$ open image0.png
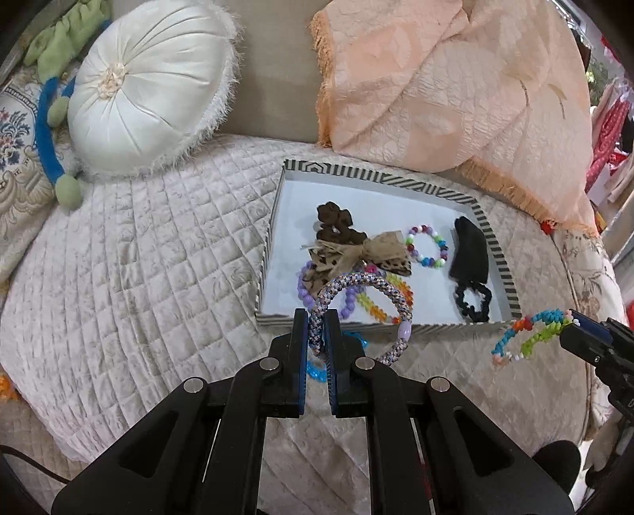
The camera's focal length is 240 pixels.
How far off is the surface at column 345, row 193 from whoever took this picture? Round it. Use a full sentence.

The z-distance from the camera to the surface at column 345, row 193 is 35 centimeters.

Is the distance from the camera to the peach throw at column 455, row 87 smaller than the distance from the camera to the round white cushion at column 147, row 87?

No.

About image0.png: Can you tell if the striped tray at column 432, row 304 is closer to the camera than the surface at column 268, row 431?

No.

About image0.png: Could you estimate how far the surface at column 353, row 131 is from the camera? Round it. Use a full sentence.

Relative to the camera, the surface at column 353, row 131 sits at a depth of 39 centimeters.

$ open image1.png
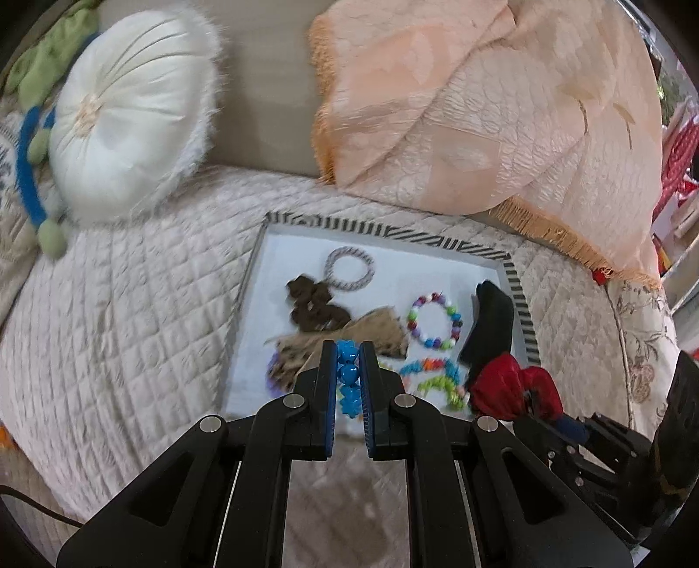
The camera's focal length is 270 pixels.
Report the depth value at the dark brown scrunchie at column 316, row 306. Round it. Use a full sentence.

The z-distance from the camera to the dark brown scrunchie at column 316, row 306 is 26 centimeters.

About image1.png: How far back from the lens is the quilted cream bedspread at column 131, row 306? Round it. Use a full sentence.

Looking through the camera, the quilted cream bedspread at column 131, row 306 is about 25 centimeters away.

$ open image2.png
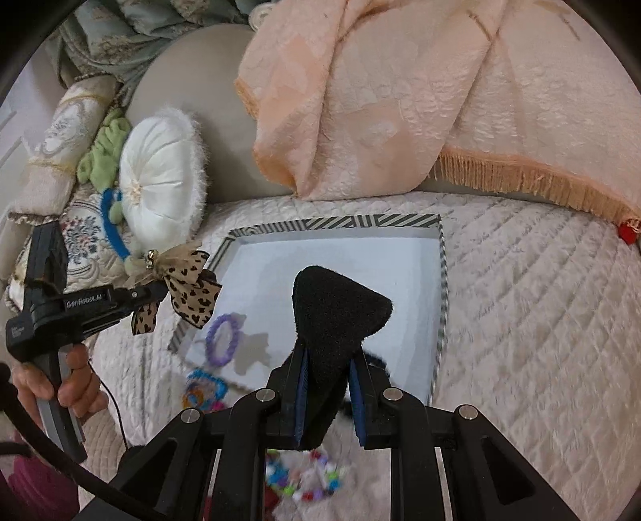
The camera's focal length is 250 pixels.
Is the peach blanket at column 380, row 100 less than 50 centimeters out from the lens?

Yes.

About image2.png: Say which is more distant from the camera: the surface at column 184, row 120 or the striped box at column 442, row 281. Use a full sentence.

Seen from the camera, of the surface at column 184, row 120 and the striped box at column 442, row 281 the further one is the surface at column 184, row 120.

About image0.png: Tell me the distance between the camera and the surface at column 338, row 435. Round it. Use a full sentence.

The depth of the surface at column 338, row 435 is 17 centimeters.

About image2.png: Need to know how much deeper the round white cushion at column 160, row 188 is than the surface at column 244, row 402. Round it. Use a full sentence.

The camera's distance to the round white cushion at column 160, row 188 is greater than its distance to the surface at column 244, row 402 by 35 centimeters.

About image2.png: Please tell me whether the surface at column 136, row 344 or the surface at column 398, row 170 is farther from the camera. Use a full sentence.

Of the two, the surface at column 136, row 344 and the surface at column 398, row 170, the farther is the surface at column 136, row 344.

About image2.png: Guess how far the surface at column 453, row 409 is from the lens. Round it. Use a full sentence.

From where the picture was taken, the surface at column 453, row 409 is about 17 centimeters away.

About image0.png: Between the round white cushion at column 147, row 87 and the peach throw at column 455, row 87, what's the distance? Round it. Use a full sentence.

The distance of the round white cushion at column 147, row 87 from the peach throw at column 455, row 87 is about 51 centimeters.

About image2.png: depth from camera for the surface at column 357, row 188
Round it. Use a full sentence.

The camera sees the surface at column 357, row 188 at a depth of 37 centimeters.

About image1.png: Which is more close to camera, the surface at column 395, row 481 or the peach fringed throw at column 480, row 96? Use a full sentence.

The surface at column 395, row 481 and the peach fringed throw at column 480, row 96 differ in depth, and the closer of them is the surface at column 395, row 481.

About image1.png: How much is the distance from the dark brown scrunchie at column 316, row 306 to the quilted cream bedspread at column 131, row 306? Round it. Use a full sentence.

The dark brown scrunchie at column 316, row 306 and the quilted cream bedspread at column 131, row 306 are 23 centimeters apart.

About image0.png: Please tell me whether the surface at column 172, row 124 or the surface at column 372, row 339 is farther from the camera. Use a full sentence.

Checking the surface at column 172, row 124 against the surface at column 372, row 339, the farther from the camera turns out to be the surface at column 172, row 124.

